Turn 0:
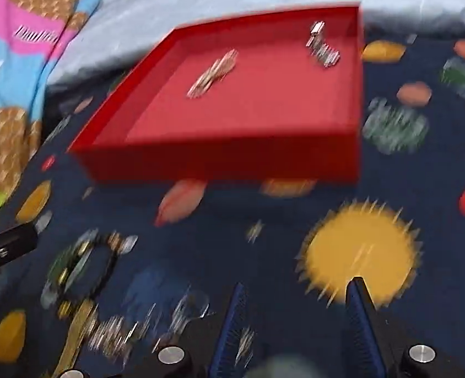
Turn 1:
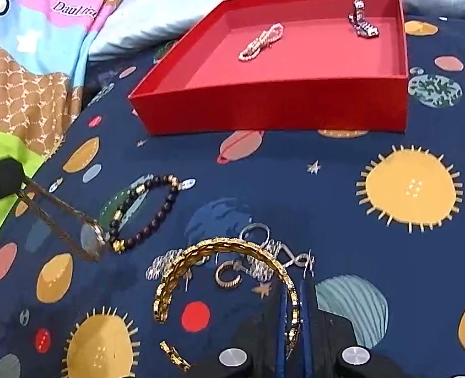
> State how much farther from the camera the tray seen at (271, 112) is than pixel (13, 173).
0.121 meters
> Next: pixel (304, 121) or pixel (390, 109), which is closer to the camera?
pixel (390, 109)
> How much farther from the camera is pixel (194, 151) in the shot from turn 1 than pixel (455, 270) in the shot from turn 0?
0.139 meters
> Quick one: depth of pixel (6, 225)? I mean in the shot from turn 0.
0.335 meters
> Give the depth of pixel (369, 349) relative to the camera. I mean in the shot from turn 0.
0.076 meters
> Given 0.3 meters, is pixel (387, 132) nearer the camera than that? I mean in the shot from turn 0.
yes
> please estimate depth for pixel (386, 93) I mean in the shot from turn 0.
0.279 meters
